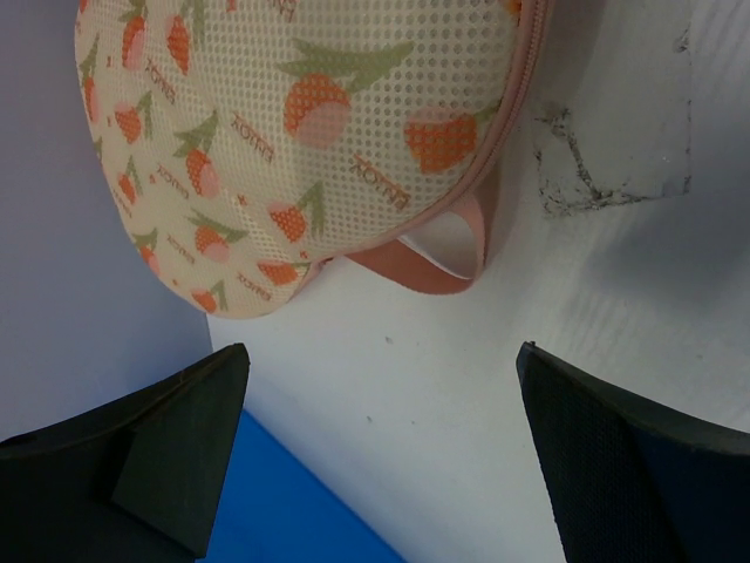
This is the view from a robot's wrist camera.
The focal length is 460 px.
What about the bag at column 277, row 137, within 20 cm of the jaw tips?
yes
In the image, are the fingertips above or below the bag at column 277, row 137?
below
